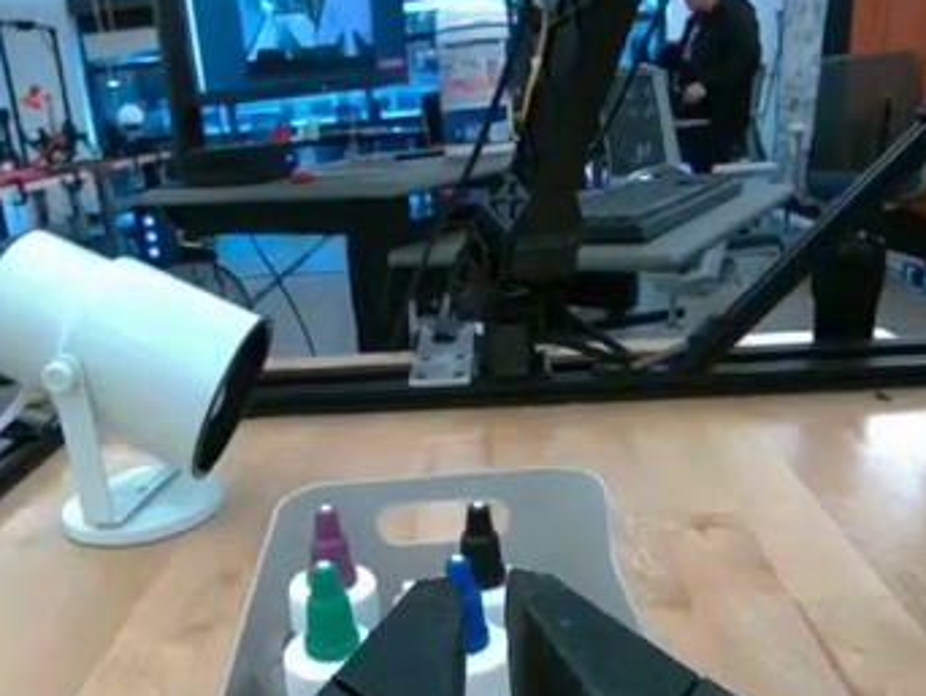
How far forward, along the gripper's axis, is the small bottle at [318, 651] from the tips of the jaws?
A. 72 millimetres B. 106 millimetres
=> B.
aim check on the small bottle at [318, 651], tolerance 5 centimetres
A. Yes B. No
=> B.
